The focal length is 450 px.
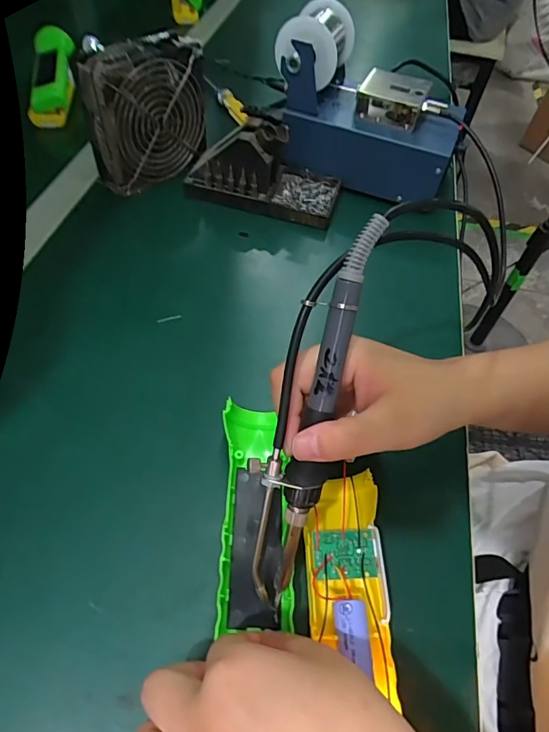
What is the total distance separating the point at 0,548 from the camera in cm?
27.8

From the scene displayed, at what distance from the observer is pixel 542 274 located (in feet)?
5.061

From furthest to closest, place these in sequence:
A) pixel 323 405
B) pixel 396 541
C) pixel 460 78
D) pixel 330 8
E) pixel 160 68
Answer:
pixel 460 78, pixel 330 8, pixel 160 68, pixel 396 541, pixel 323 405

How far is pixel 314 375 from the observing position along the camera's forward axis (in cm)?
22.6

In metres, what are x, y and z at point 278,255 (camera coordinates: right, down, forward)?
(0.004, -0.110, 0.441)

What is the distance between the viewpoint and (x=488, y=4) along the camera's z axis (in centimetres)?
152.6

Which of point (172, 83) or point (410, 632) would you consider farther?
point (172, 83)

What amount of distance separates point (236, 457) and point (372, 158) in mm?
351

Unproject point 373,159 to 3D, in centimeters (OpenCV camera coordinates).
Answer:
(10.3, -21.5, 46.6)

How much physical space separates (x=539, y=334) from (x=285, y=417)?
4.556ft

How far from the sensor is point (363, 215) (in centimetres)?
48.8

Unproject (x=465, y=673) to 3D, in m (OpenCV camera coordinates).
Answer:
(0.107, 0.172, 0.250)

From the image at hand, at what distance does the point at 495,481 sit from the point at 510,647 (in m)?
0.149

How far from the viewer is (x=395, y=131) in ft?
1.506

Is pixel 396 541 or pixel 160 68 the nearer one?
pixel 396 541

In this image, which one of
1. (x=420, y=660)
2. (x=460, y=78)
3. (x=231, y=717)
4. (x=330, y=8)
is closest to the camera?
(x=231, y=717)

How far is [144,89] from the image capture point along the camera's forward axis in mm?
418

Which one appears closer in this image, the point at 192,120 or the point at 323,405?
the point at 323,405

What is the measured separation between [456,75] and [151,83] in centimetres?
176.4

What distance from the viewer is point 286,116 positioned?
475mm

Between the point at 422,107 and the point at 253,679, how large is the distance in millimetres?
508

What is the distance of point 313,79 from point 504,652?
51.4 cm

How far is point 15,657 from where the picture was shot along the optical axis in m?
0.245
